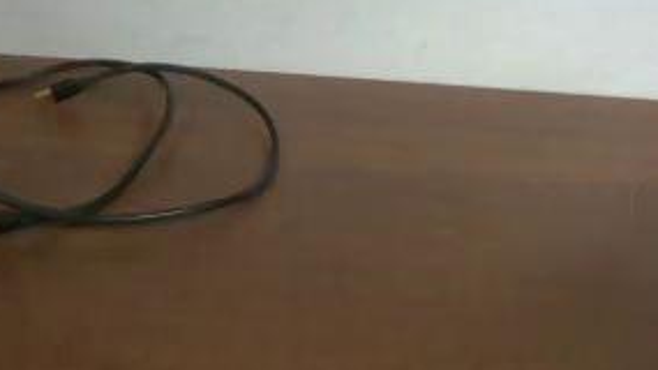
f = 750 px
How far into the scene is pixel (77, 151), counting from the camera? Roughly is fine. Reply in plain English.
The depth is 48 centimeters.
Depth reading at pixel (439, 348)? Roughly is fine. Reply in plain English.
36 centimeters, roughly.
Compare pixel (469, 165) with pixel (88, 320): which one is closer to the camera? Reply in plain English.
Closer: pixel (88, 320)
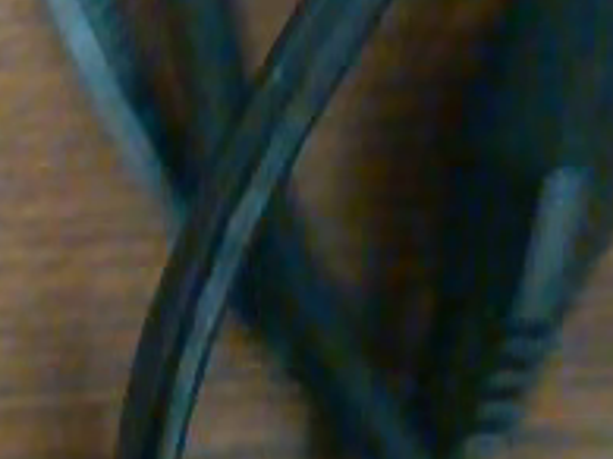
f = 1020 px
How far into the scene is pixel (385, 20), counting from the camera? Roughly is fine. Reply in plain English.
The depth is 10 centimeters.
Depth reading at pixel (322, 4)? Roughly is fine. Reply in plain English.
9 centimeters, roughly.
